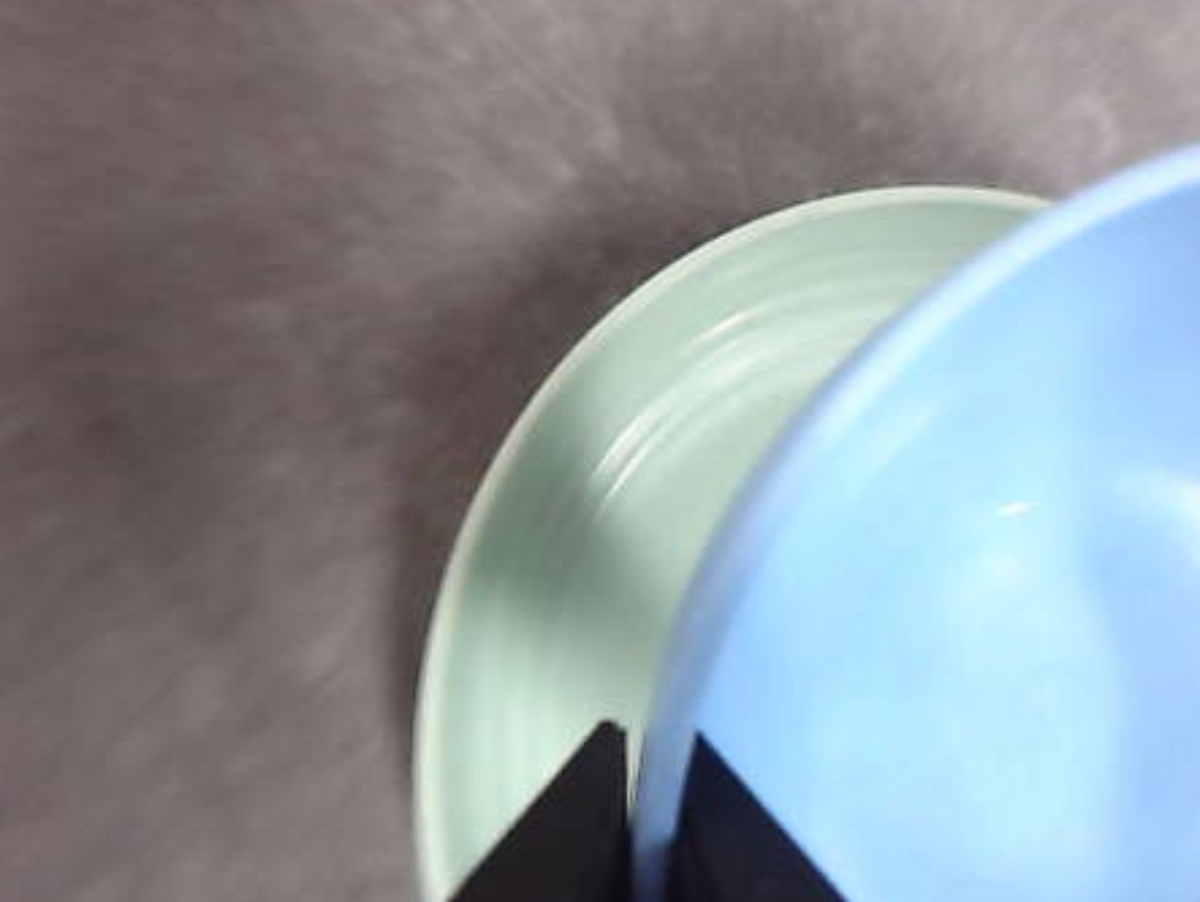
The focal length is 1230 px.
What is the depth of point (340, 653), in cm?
21.8
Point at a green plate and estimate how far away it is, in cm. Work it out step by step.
Location: (617, 471)
Edges: (415, 803), (869, 190)
Size in the image = sqrt((869 - 415)**2 + (803 - 190)**2) = 763 px
Physical size ~ 13.3 cm
Depth = focal length * physical size / size in the image = 1230 * 13.3 / 763 = 21.4 cm
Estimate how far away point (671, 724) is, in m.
0.099
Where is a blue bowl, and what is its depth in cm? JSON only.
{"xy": [1090, 634], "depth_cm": 15.4}
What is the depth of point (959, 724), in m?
0.152
